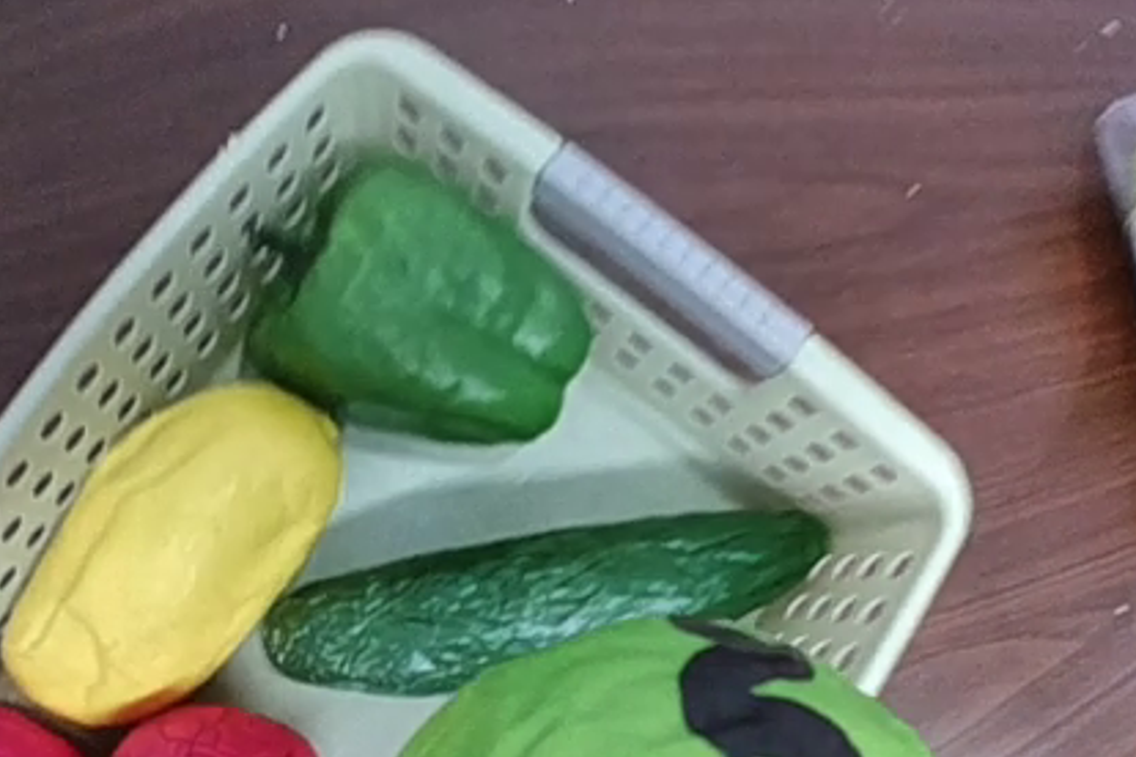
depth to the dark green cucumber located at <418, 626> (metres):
0.237
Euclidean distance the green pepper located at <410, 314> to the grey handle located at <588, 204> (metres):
0.052
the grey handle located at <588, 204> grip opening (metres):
0.019
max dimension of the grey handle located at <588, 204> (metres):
0.078
